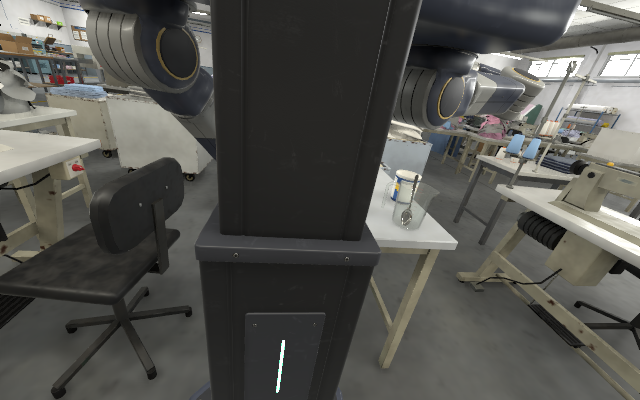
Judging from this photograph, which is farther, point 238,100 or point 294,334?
point 294,334

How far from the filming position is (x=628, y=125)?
30.087 ft

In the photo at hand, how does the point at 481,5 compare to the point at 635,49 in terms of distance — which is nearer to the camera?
the point at 481,5

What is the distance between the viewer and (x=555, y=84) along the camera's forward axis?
1176.5cm

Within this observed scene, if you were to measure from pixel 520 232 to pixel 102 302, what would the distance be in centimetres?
220.8

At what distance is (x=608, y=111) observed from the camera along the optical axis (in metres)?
9.364

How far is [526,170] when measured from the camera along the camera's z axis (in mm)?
2053

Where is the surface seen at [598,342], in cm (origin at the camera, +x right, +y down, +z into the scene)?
(128.8, 65.9, 112.1)

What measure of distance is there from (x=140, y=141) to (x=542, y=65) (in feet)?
59.028

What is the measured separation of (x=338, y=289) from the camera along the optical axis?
237mm

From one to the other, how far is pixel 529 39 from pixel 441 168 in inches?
201.47

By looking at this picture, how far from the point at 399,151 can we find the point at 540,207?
1.247 meters

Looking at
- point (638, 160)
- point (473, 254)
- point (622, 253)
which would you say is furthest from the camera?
point (638, 160)

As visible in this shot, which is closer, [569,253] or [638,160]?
[569,253]

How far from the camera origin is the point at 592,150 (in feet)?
12.495

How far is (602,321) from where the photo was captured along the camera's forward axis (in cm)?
164.3

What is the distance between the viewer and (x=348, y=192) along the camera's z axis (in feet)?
0.683

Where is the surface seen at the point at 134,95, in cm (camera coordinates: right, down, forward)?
(-178.6, -100.6, 233.5)

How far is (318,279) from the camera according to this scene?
228 mm

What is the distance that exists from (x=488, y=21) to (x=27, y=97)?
2322 millimetres

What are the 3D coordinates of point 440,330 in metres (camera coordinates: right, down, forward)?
(0.693, 0.751, 1.395)

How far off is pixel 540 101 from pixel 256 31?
17388mm

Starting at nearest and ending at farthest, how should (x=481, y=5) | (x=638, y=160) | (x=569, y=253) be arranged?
(x=481, y=5) → (x=569, y=253) → (x=638, y=160)
